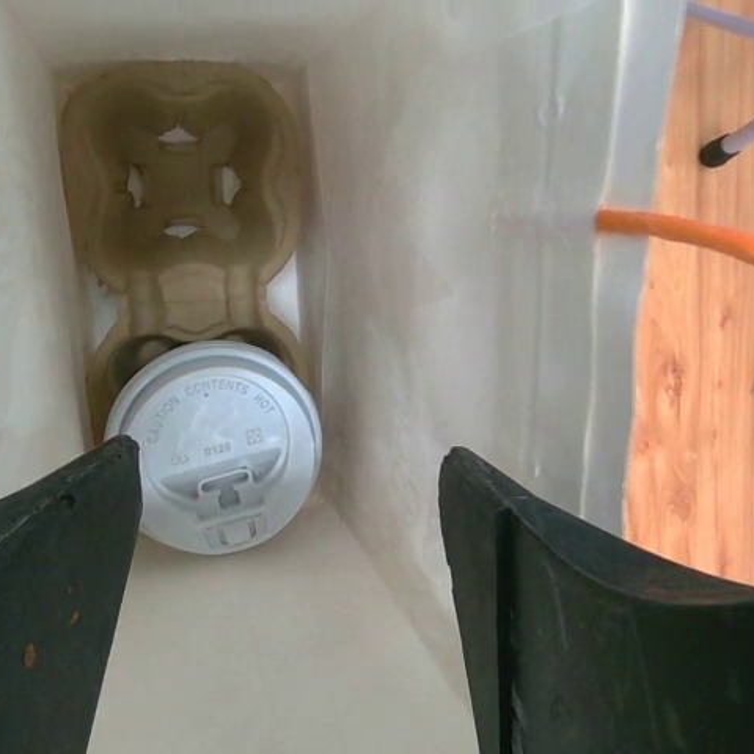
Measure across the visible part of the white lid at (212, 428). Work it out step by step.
True size ≈ 8.6 cm
Endpoints: (182, 348), (257, 543)
Apparent size = √((257 - 182)² + (543 - 348)²) = 209 px
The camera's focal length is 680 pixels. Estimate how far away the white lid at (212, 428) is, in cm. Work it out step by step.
Distance from the camera = focal length × true size / apparent size = 680 × 8.6 / 209 = 28.0 cm
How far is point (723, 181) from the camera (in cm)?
51.7
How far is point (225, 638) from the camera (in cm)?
23.1
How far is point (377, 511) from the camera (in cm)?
27.0
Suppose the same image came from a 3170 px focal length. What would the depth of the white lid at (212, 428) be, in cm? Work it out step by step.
Distance from the camera = focal length × true size / apparent size = 3170 × 8.6 / 209 = 130.4 cm
